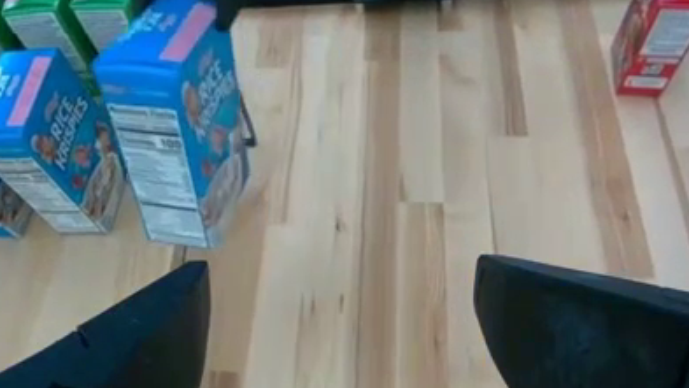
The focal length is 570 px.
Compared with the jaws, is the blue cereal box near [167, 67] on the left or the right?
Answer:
left
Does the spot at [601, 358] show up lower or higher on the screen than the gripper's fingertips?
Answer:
lower
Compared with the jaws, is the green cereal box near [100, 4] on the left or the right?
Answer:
left
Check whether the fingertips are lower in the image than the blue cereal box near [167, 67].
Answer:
yes
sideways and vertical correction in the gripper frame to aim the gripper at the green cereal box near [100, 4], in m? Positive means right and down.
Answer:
[-0.136, -0.040]
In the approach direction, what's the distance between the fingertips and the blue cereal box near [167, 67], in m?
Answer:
0.159
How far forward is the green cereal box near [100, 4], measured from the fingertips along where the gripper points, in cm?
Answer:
30.0
